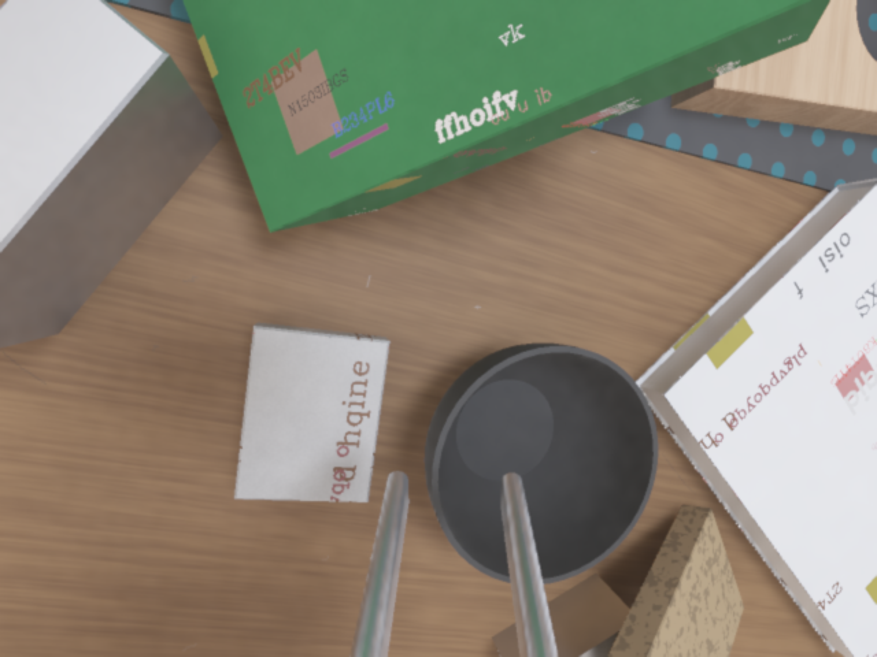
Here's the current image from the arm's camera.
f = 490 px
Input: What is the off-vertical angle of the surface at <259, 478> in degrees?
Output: About 90°
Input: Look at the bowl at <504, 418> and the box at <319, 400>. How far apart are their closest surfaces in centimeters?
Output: About 2 cm
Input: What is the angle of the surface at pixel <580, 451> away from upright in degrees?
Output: About 39°
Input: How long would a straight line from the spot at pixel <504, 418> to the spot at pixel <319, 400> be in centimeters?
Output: About 7 cm
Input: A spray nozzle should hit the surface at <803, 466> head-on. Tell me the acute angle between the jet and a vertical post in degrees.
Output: About 0°
